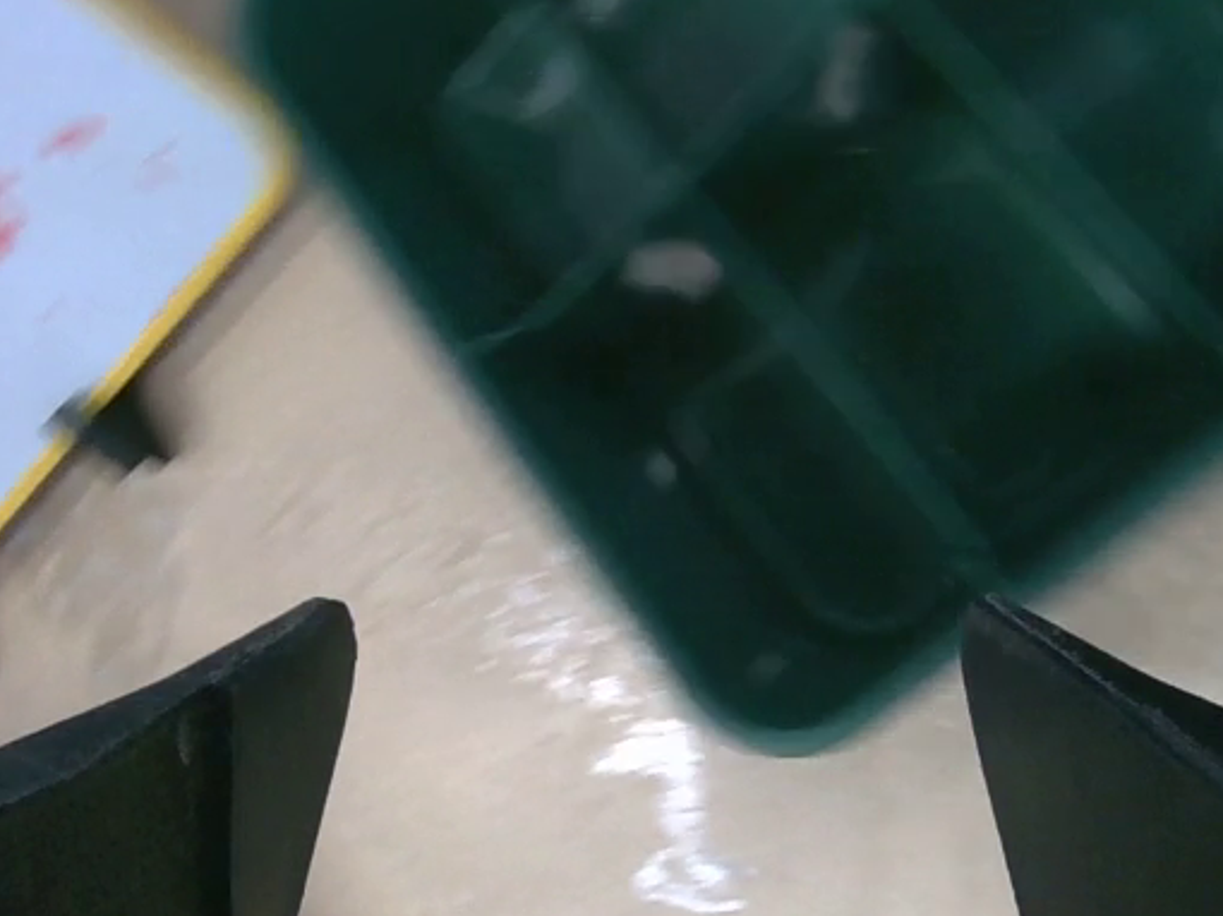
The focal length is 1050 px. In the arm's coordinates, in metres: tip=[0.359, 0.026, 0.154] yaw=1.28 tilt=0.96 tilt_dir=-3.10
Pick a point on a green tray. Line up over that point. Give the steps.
Green tray: pixel (974, 279)
Spot straight below the gripper: (885, 563)
Gap right in the picture ≈ 0.023 m
Gap up in the picture ≈ 0.075 m
Picture right, in the arm's axes = (cos(yaw), sin(yaw)) = (cos(1.28), sin(1.28)) = (0.287, 0.958)
Picture up, in the arm's axes = (-sin(yaw), cos(yaw)) = (-0.958, 0.287)
Move = gap right × picture right + gap up × picture up = 0.023 × (0.287, 0.958) + 0.075 × (-0.958, 0.287) = (-0.065, 0.044) m
New position = tip + move = (0.359, 0.026) + (-0.065, 0.044) = (0.294, 0.070) m
Distance to move = √((-0.065)² + 0.044²) = 0.078 m
Lined up already (within 0.02 m)? 0.078 ≥ 0.02, so no
